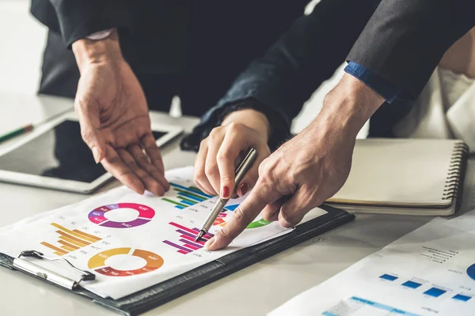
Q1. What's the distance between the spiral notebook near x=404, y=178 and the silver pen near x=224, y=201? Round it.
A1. ~26 cm

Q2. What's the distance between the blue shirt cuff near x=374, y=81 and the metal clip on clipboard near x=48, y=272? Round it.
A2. ~42 cm

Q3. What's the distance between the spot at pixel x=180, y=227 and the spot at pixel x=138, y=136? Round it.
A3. ~29 cm

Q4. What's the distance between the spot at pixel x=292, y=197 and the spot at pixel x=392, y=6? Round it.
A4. ~25 cm

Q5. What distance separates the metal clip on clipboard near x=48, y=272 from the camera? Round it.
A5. ~106 cm

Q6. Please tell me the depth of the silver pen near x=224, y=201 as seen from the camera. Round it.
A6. ~120 cm

